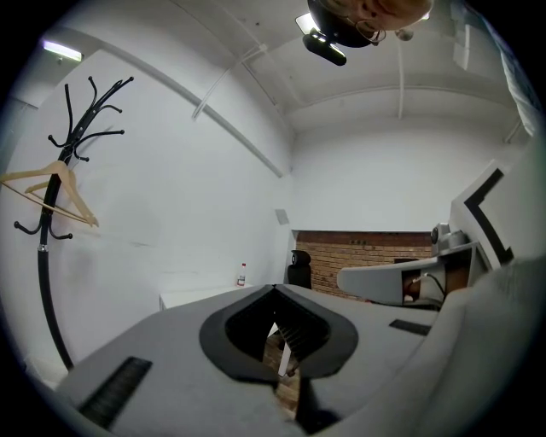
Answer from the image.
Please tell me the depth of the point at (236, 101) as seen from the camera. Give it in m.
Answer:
1.05 m
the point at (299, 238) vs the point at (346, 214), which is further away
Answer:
The point at (299, 238)
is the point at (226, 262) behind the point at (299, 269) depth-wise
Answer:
No
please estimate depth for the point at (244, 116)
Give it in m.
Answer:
1.15 m
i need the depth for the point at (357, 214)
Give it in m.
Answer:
1.30 m
